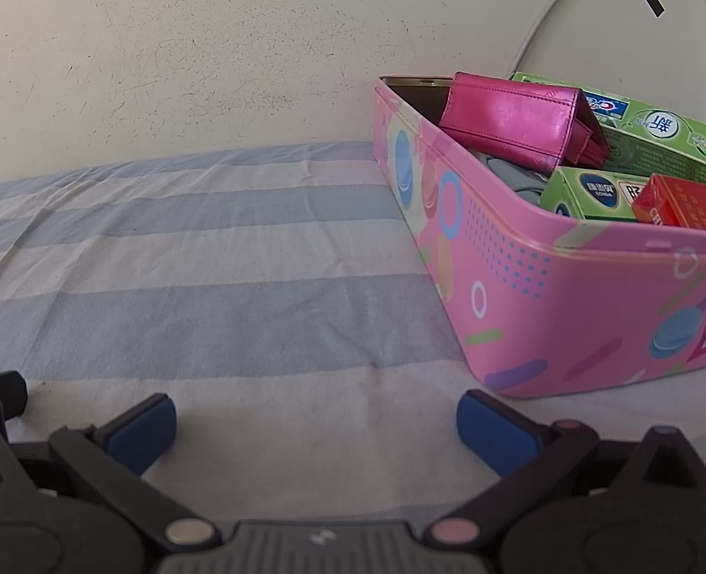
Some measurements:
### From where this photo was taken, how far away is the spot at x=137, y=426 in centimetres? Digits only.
10.3

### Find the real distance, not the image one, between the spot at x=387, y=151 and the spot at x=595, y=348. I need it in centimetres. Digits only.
21.4

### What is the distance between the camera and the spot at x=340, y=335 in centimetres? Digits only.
18.7

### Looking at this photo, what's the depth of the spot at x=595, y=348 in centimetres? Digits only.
14.0

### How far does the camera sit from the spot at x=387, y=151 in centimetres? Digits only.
30.9

